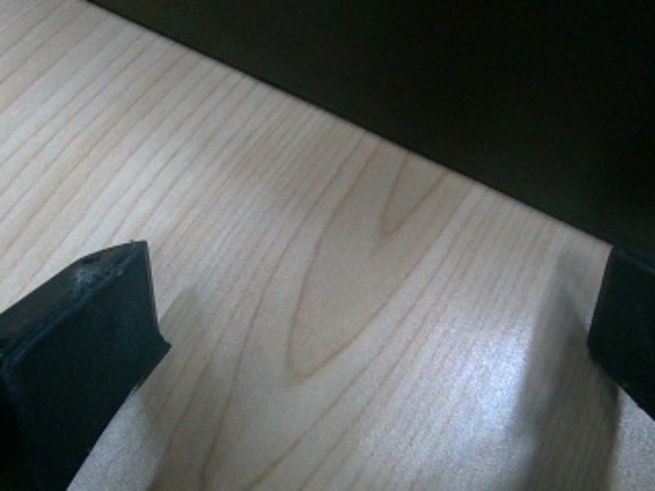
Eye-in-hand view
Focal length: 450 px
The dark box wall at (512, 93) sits 8.4 cm from the camera.
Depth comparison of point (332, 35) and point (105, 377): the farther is point (332, 35).
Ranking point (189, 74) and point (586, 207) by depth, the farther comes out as point (189, 74).
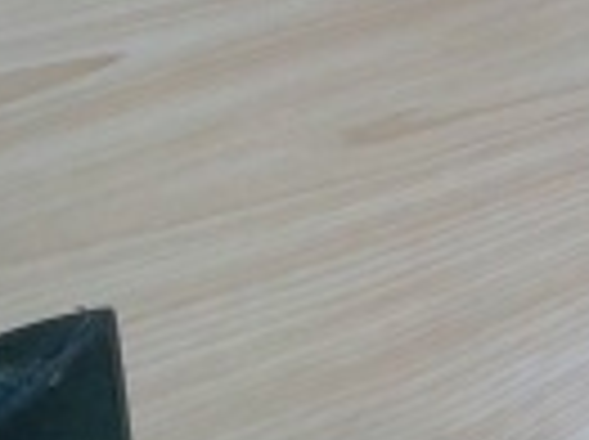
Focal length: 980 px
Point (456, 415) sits 17.0 cm from the camera.
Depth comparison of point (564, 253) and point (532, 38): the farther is point (532, 38).
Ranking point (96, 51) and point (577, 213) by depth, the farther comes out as point (96, 51).
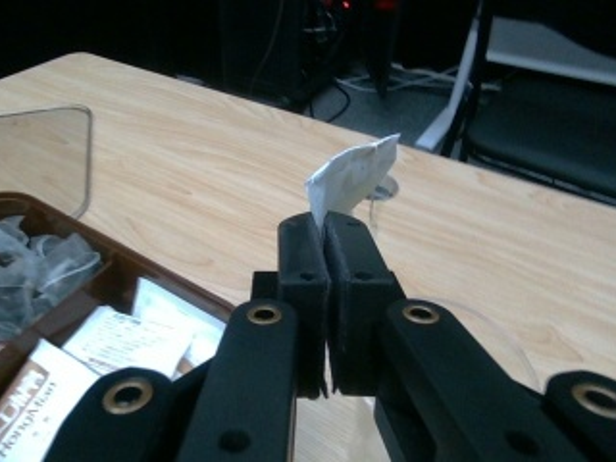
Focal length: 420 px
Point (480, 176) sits 43.2 cm from the camera.
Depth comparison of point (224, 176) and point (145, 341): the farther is point (224, 176).
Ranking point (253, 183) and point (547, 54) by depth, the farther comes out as point (547, 54).
